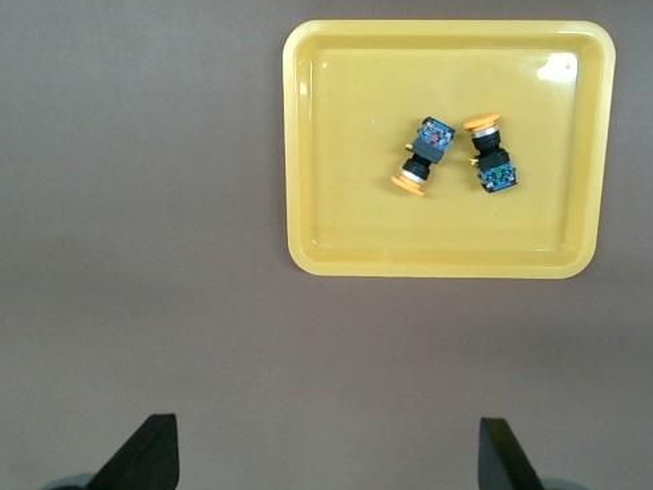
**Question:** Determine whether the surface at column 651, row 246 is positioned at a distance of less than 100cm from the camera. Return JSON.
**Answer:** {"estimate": true}

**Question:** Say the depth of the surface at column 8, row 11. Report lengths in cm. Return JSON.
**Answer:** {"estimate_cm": 57.4}

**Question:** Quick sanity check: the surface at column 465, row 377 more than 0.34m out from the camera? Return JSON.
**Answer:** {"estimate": true}

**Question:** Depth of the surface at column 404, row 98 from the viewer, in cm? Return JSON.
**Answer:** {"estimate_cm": 54.5}

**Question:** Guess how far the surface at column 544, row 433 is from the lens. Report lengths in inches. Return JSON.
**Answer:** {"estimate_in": 24.1}

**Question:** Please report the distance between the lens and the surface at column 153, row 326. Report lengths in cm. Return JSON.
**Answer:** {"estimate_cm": 63.9}

